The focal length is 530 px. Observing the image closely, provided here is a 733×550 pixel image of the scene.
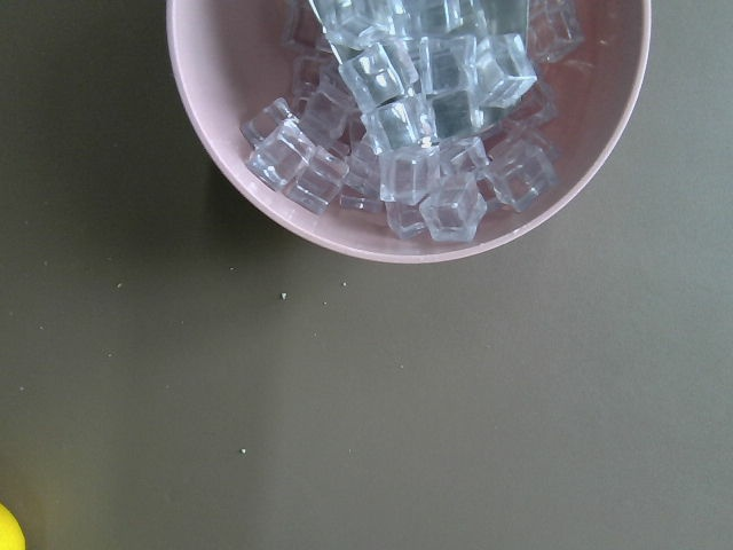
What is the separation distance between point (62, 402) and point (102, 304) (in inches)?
2.65

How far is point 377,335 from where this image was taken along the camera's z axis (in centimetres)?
33.0

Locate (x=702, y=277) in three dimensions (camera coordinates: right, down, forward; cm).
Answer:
(21.0, 0.3, 33.1)

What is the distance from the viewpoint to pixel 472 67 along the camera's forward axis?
0.739 feet

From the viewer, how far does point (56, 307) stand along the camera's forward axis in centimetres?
32.4

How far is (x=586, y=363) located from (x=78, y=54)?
1.191ft

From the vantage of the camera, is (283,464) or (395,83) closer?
(395,83)

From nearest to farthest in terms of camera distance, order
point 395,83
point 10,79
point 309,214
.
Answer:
point 395,83 → point 309,214 → point 10,79

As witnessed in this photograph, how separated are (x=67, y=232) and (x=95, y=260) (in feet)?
0.079

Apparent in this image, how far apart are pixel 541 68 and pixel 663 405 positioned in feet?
0.730

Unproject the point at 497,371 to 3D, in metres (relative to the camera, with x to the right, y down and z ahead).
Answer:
(0.082, 0.062, 0.333)

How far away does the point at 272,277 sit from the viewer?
1.070 feet

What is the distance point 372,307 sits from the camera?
0.329 metres

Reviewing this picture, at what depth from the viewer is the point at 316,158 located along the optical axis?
259 millimetres

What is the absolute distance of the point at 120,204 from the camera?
321mm

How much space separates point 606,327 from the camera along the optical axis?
0.332 metres

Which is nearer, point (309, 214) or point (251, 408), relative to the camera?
point (309, 214)

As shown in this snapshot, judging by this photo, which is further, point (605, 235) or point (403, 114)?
point (605, 235)

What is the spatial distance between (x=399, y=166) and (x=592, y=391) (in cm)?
19.9

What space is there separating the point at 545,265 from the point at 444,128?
0.419 ft

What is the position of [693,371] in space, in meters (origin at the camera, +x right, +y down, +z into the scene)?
(0.207, 0.063, 0.335)

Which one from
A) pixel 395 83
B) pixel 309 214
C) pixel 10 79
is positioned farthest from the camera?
pixel 10 79

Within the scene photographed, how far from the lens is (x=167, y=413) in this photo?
0.330 metres
